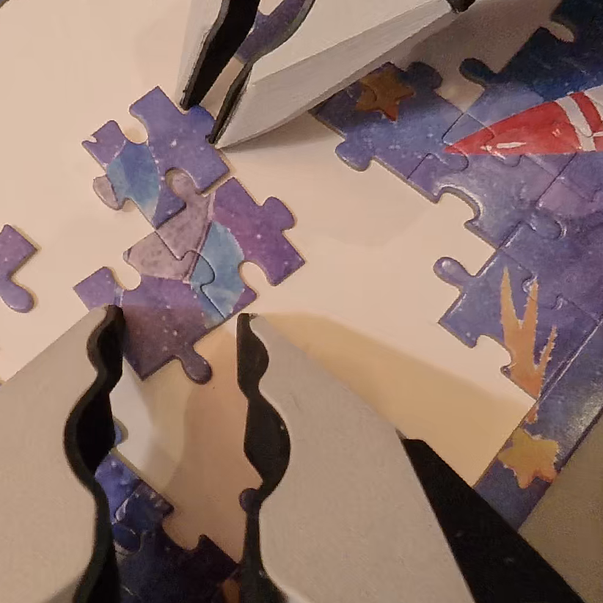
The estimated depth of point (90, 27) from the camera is 0.179 meters.
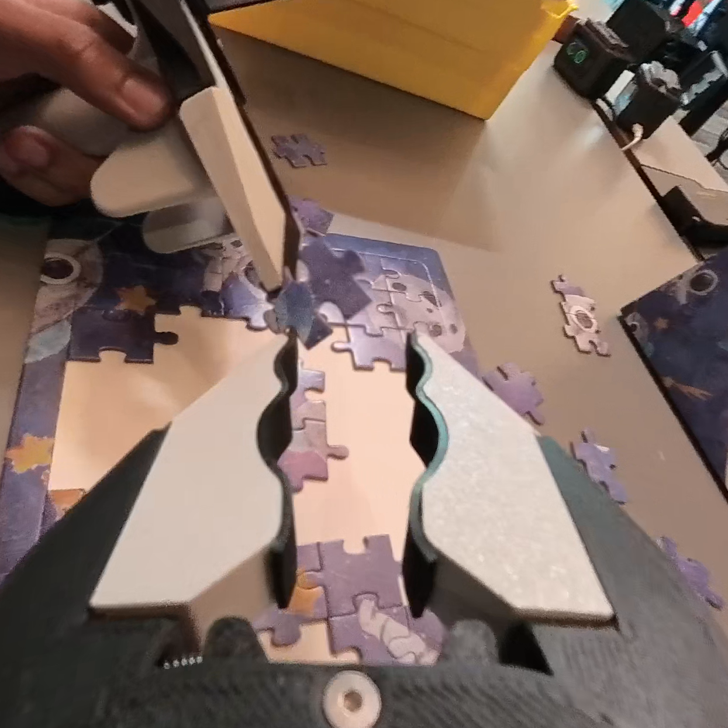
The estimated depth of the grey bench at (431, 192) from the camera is 0.356 meters.
